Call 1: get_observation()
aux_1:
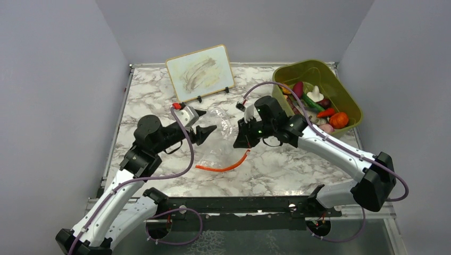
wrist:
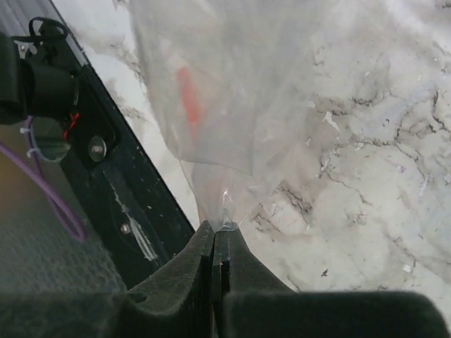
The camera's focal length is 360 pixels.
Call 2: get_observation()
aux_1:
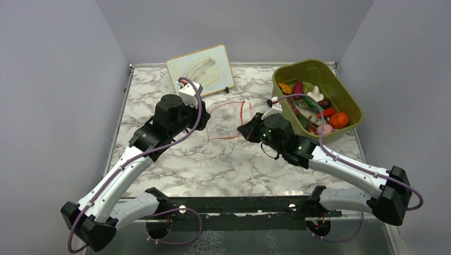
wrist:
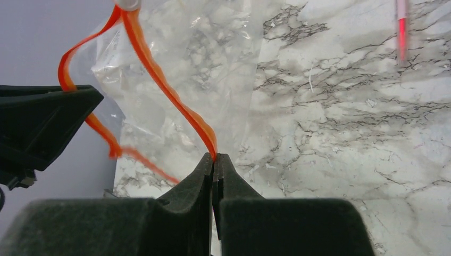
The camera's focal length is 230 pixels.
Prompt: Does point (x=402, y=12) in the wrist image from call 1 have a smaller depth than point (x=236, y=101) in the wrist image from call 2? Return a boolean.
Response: true

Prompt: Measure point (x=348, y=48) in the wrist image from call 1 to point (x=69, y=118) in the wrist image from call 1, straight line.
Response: 336 millimeters

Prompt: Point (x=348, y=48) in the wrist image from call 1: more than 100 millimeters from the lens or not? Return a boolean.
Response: true

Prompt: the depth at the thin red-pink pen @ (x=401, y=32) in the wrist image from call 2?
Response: 252 millimeters

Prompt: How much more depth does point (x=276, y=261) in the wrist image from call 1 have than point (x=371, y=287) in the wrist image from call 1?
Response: 43 millimeters

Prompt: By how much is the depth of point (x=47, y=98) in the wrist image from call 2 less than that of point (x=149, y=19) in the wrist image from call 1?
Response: 194 millimeters

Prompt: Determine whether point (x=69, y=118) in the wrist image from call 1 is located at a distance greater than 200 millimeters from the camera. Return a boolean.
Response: true

